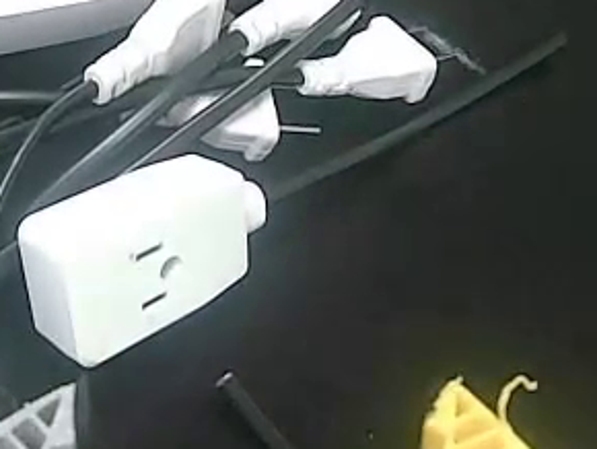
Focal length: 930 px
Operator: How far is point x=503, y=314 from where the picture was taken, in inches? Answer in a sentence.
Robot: It's roughly 10 in from the lens.
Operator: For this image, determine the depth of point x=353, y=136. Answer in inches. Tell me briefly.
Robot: 10 in, roughly.
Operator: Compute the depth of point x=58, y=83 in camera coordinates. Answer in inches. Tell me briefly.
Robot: Somewhere near 9 in.
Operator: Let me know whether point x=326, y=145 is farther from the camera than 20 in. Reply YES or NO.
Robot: NO
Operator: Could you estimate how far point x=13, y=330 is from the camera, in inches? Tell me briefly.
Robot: About 8 in from the camera.
